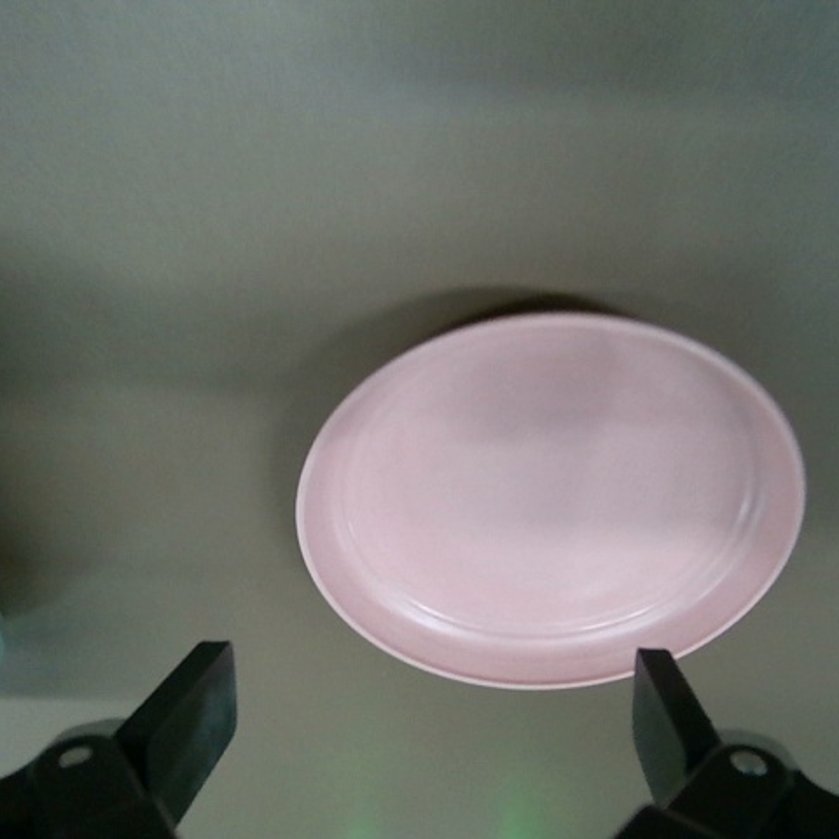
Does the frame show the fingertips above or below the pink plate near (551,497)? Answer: The fingertips appear below the pink plate near (551,497) in the frame.
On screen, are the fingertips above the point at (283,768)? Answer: Yes.
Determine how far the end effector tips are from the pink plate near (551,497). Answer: The pink plate near (551,497) is 13.2 cm away.
